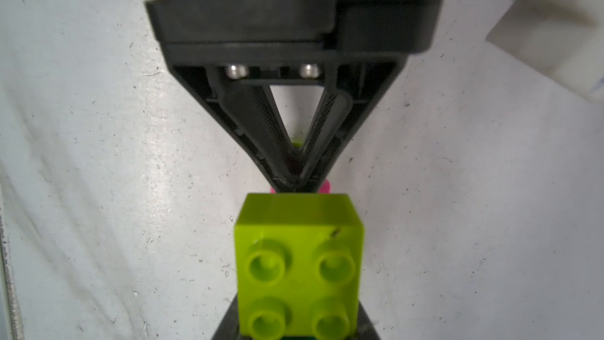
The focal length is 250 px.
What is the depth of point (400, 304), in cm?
19.6
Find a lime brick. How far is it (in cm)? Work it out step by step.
Pixel: (300, 234)
Opposite edges: (236, 268), (359, 268)
Span in the image = 359 - 236 = 123 px
Real span: about 3.1 cm
Distance = focal length * real span / span in the image = 250 * 3.1 / 123 = 6.3 cm
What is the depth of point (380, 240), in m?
0.183
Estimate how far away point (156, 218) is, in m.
0.161
